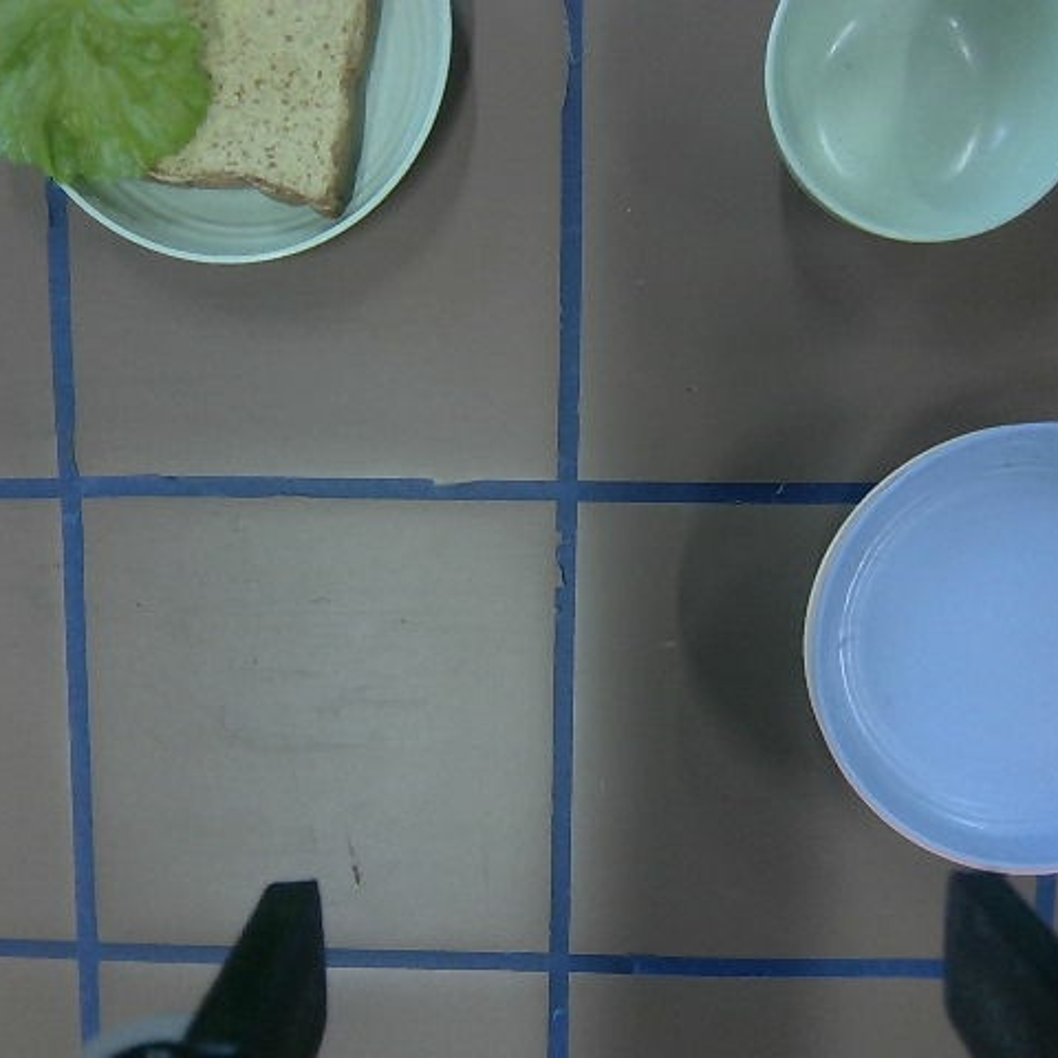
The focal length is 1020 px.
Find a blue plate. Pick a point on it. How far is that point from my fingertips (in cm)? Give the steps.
Where the fingertips would meet: pixel (627, 898), depth ≈ 16.0 cm
Blue plate: pixel (1030, 605), depth ≈ 48.7 cm
Ahead = object depth - fingertip depth = 48.7 - 16.0 = 32.7 cm
Right of the fingertips ≈ 21.7 cm
Down from the fingertips ≈ -2.1 cm
Total distance = sqrt(ahead^2 + right^2 + down^2) = sqrt(32.7^2 + 21.7^2 + (-2.1)^2) = 39.3 cm
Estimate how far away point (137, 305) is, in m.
0.49
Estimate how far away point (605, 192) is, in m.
0.48
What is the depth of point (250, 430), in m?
0.50
